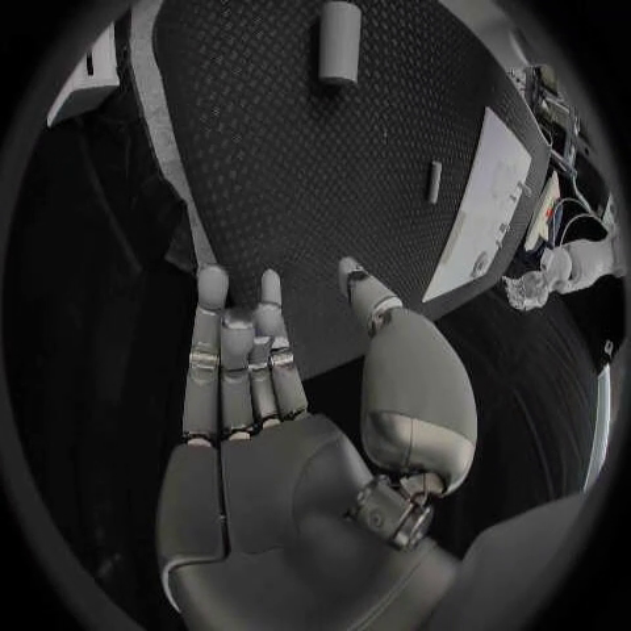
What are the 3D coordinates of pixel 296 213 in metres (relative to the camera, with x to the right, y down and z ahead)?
(-0.016, -0.089, 0.184)

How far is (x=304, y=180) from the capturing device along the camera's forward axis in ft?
0.535

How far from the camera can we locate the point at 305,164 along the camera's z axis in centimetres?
15.3

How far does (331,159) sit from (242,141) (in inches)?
3.52

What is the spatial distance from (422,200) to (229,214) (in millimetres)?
266

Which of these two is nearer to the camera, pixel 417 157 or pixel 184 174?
pixel 184 174

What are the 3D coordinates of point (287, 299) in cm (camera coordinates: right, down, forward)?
(-3.3, -1.8, 25.1)

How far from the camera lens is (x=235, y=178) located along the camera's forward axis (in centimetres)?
14.2

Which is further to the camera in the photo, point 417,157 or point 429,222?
point 429,222

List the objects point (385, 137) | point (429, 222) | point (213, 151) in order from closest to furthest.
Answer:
point (213, 151)
point (385, 137)
point (429, 222)

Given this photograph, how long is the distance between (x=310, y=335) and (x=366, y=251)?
5.95 inches

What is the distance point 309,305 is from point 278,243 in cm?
10.0

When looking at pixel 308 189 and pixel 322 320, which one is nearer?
pixel 308 189

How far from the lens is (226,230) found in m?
0.169

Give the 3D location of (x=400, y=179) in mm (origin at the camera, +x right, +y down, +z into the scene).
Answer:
(116, -140, 187)

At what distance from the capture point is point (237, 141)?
0.395ft

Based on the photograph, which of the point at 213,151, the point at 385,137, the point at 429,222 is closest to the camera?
the point at 213,151

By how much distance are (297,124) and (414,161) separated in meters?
0.156

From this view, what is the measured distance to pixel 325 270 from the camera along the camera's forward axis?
0.243m

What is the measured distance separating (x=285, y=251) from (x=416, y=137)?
0.668 feet

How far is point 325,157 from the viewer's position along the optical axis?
153mm

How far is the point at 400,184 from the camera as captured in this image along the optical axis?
19.2 centimetres

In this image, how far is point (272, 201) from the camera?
168 millimetres
